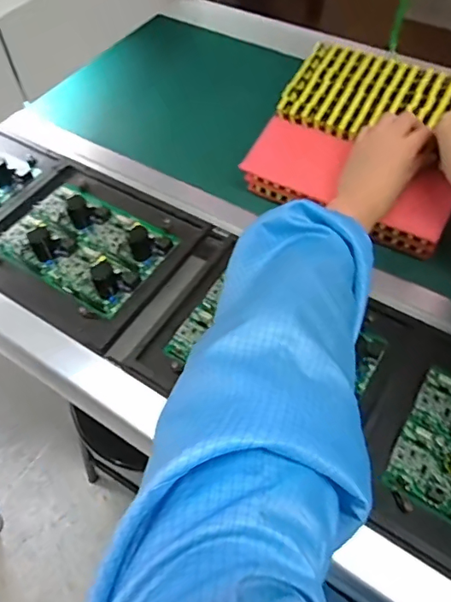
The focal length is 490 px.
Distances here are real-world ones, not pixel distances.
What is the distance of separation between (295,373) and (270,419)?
5.8cm

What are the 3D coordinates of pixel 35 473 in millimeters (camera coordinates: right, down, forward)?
(-476, 430, 1251)

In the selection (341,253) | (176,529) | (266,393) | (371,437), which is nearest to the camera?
(176,529)

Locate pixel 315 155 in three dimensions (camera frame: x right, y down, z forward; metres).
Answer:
(0.117, -0.190, 0.636)

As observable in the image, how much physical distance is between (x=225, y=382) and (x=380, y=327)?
355 millimetres

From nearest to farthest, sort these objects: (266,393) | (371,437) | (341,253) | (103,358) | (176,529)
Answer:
(176,529) → (266,393) → (341,253) → (371,437) → (103,358)

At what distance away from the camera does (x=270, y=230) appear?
1.500 feet

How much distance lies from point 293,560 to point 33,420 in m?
1.24

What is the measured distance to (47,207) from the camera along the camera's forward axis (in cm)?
71.1

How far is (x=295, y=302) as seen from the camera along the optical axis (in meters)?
0.35

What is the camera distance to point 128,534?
23.0cm

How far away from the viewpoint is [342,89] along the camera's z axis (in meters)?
0.66

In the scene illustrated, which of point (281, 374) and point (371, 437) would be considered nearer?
point (281, 374)

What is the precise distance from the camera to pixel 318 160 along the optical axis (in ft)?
2.08

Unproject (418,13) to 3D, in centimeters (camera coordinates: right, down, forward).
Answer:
(32.2, -47.9, 80.8)

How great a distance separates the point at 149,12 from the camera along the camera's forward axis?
2.638 feet

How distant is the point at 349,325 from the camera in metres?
0.40

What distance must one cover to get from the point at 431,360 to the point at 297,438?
36.7cm

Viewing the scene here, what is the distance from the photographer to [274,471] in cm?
25.5

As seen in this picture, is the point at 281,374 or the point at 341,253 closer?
the point at 281,374

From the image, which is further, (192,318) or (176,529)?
(192,318)

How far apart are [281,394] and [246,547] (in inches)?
3.29

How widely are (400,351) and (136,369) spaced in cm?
30.3
